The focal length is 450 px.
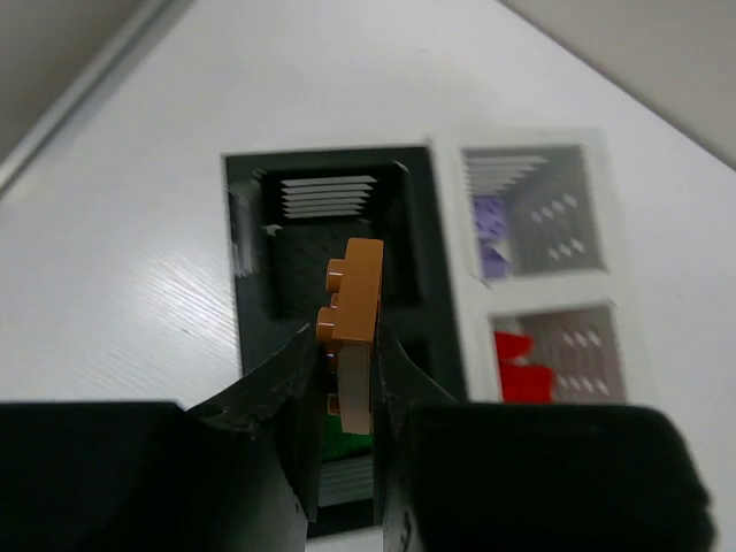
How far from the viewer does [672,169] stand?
42.5 centimetres

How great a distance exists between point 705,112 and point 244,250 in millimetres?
419

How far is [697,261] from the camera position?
0.415 metres

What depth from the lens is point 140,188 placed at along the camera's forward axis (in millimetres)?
341

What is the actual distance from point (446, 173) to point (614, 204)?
0.339 ft

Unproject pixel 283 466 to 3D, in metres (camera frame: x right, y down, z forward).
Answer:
(-0.012, 0.027, 0.066)

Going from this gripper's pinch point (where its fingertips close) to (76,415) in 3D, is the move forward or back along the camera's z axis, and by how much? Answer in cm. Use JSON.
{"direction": "back", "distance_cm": 11.7}

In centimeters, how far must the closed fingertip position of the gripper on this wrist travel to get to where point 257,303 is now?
8.3

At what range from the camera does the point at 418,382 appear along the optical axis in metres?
0.092

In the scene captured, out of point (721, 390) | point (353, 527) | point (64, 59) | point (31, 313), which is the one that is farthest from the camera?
point (721, 390)

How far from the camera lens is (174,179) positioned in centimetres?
34.6

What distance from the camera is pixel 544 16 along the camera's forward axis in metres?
0.403

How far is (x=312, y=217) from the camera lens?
31.7 cm

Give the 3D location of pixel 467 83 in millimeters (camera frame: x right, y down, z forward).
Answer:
(89, -176, 402)

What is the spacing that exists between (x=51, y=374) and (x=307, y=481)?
0.306 meters

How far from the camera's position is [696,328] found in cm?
40.4

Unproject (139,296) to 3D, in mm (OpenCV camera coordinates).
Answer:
(-168, 12, 330)

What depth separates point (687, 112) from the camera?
0.403 m

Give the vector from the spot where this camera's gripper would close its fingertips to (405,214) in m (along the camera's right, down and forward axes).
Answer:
(0.026, -0.052, 0.097)

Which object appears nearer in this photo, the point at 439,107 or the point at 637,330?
the point at 637,330

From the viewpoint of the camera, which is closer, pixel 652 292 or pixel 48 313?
pixel 48 313

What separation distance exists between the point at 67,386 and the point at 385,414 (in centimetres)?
32.6

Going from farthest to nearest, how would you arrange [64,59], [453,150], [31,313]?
[64,59]
[31,313]
[453,150]

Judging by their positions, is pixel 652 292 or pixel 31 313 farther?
pixel 652 292

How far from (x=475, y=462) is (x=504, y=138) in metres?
0.251

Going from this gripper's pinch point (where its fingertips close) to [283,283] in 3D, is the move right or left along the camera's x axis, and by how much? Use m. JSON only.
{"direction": "left", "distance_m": 0.055}

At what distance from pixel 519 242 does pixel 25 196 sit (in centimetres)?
36.9
